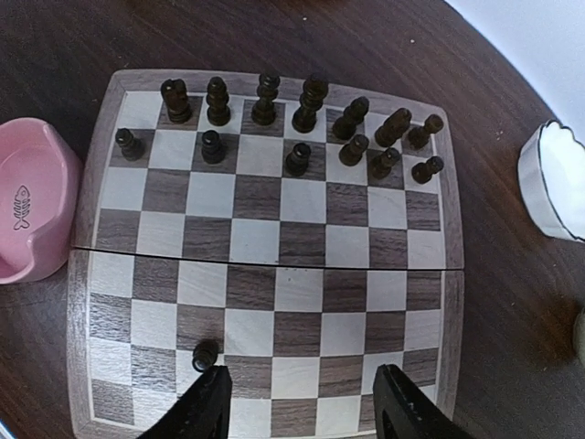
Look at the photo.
**Question:** Estimate how much forward motion is left before the fingertips draw even with the dark brown pawn at column 352, row 151.
**Answer:** About 13.8 cm.

**Question:** fingertips to the scalloped bowl at column 551, row 164, forward component along the gripper's pointing direction only?
**Answer:** The scalloped bowl at column 551, row 164: 22.5 cm.

**Question:** Along the line the hand is pointing, how far ahead of the fingertips does the pink bowl at column 39, row 166 lie?
**Answer:** I'd say 12.7 cm.

**Question:** In the tool frame, where vertically is the pink bowl at column 39, row 166 compared with the gripper's line of pointing?
**Answer:** 4.8 cm up in the wrist view.

**Question:** Horizontally speaking, is the dark brown pawn at column 352, row 151 right of the tool tip? Yes or no?
**Answer:** Yes.

**Question:** How far is the scalloped bowl at column 551, row 164 laterally from where the fingertips are?
**Answer:** Close to 30.7 cm right.

**Question:** What lateral correction lines the TCP up with the pink bowl at column 39, row 166?
**Answer:** Something like 21.1 cm left.

**Question:** Up or down in my own frame, to aim at the dark brown pawn at column 352, row 151?
**Answer:** Up.

